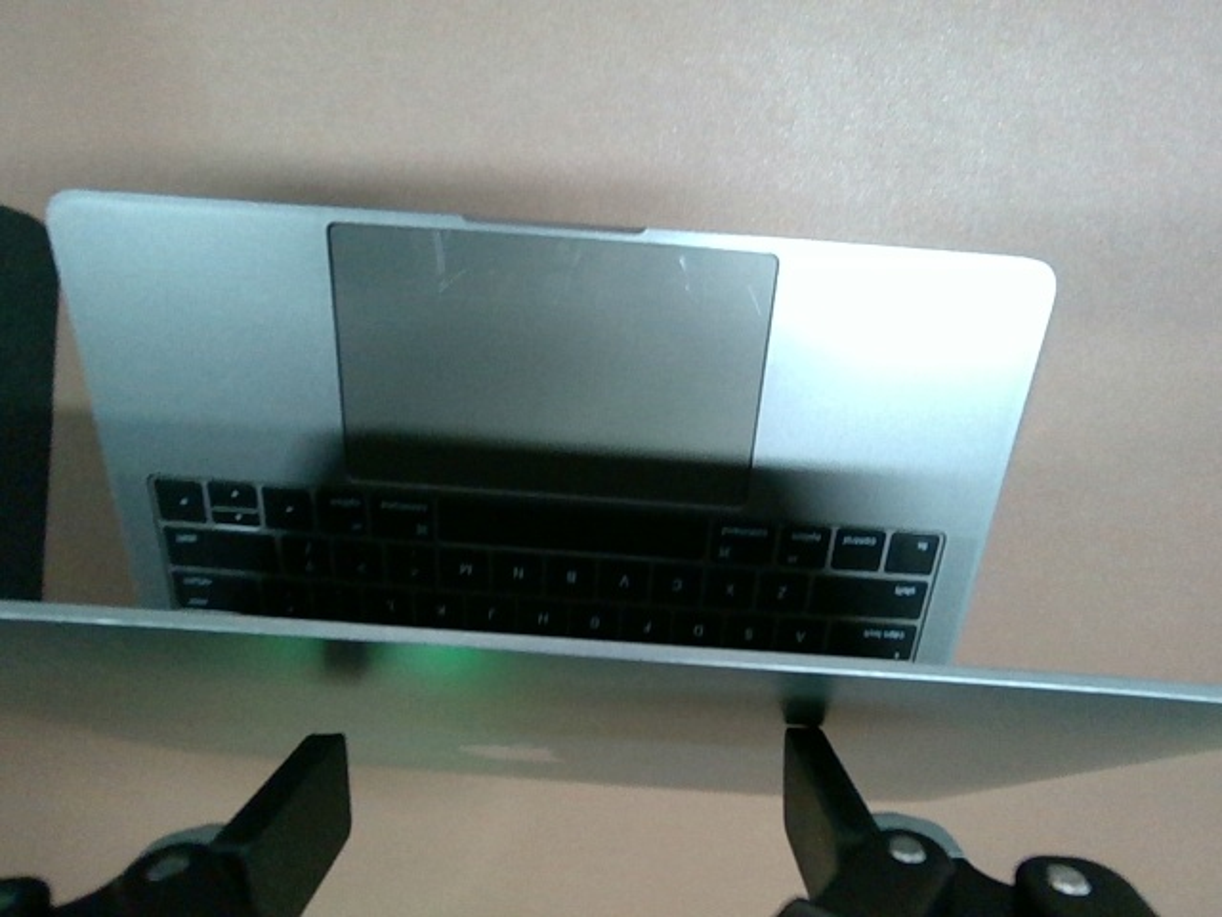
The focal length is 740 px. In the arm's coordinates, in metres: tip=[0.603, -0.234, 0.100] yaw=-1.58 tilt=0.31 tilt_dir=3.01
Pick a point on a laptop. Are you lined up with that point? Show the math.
Laptop: pixel (388, 428)
Going straight down, the gripper lands at: (573, 725)
Gap right in the picture ≈ -0.067 m
Gap up in the picture ≈ 0.040 m
Picture right, in the arm's axes = (cos(yaw), sin(yaw)) = (cos(-1.58), sin(-1.58)) = (-0.009, -1.000)
Picture up, in the arm's axes = (-sin(yaw), cos(yaw)) = (1.000, -0.009)
Move = gap right * picture right + gap up * picture up = -0.067 * (-0.009, -1.000) + 0.040 * (1.000, -0.009) = (0.041, 0.067) m
Goal = tip + move = (0.603, -0.234) + (0.041, 0.067) = (0.644, -0.167) m
Distance to move = sqrt(0.041^2 + 0.067^2) = 0.079 m
Lined up (within 0.02 m)? 0.079 >= 0.02, so no
